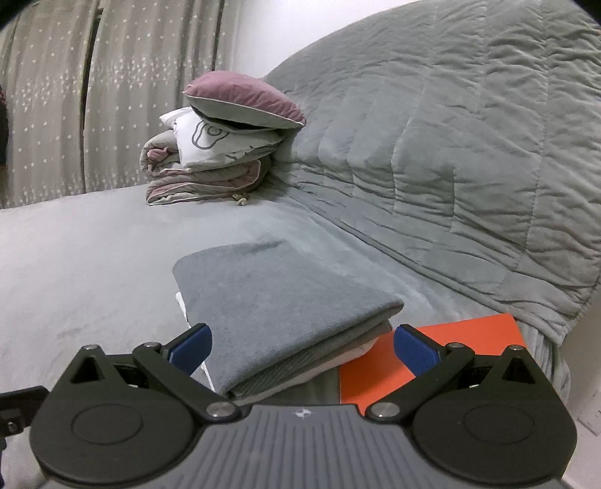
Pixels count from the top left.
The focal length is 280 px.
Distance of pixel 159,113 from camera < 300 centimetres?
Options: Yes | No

Yes

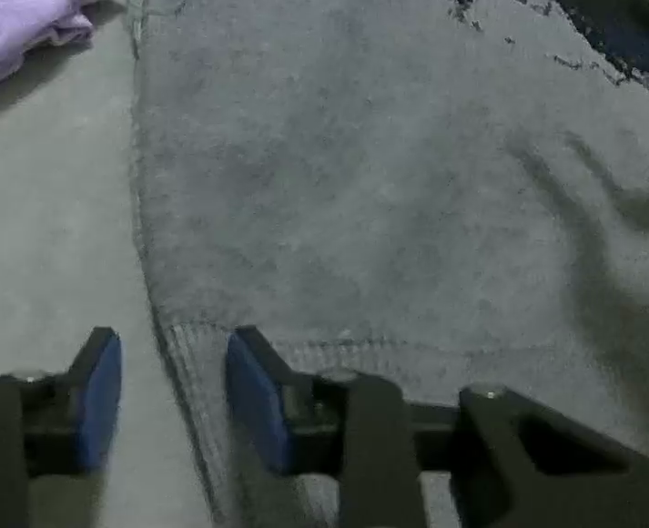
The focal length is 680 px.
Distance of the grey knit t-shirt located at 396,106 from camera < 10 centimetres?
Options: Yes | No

No

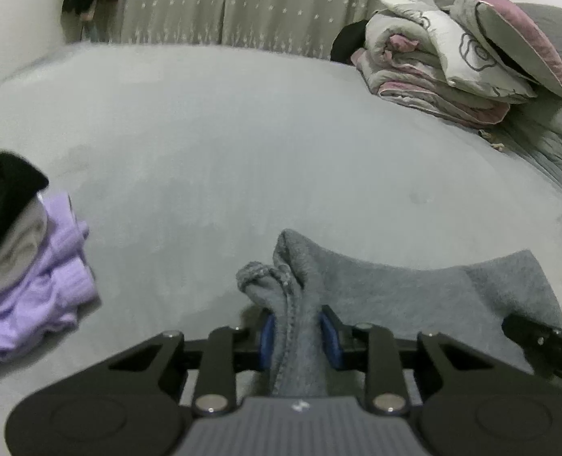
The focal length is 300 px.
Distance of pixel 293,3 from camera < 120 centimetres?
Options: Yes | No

No

